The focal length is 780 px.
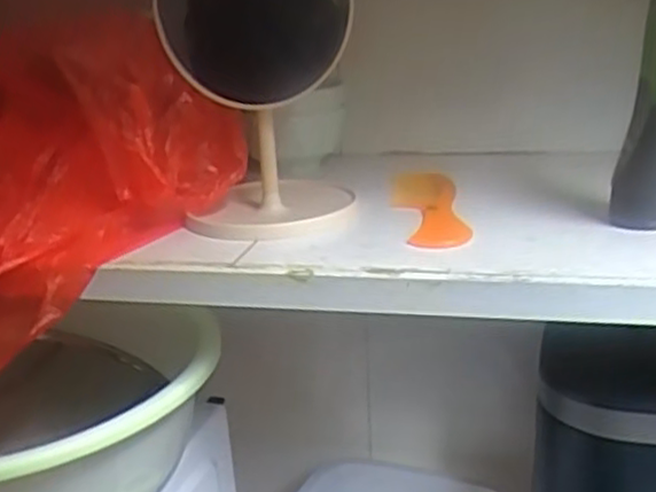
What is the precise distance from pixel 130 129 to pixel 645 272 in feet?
1.094

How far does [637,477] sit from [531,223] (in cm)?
21.0

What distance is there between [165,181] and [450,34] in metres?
0.238

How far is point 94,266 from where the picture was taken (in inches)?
20.67

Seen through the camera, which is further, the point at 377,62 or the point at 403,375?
the point at 403,375

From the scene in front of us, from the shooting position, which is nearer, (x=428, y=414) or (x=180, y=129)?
(x=180, y=129)

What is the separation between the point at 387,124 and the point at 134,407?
0.277 metres

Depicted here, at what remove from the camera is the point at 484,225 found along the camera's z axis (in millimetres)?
516

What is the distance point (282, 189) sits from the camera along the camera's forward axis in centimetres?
62.4

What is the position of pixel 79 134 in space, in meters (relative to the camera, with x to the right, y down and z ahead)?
(-0.174, -0.078, 0.544)

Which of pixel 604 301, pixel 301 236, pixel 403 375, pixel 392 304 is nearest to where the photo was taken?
pixel 604 301

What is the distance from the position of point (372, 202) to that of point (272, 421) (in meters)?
0.379

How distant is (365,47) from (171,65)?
16.2 centimetres

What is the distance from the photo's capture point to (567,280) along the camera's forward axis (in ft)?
1.391

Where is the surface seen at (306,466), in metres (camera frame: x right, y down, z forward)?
(-0.025, 0.259, 0.912)

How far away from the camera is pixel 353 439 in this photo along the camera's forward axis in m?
0.873

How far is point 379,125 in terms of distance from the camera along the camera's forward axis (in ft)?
1.960

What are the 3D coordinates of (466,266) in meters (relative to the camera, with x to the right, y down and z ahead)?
(0.080, 0.012, 0.458)

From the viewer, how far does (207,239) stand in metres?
0.559

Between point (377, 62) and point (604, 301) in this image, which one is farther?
point (377, 62)

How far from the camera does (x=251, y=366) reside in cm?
82.4

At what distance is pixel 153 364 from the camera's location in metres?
0.724

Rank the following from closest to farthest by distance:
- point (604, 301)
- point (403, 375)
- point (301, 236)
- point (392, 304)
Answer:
point (604, 301) < point (392, 304) < point (301, 236) < point (403, 375)
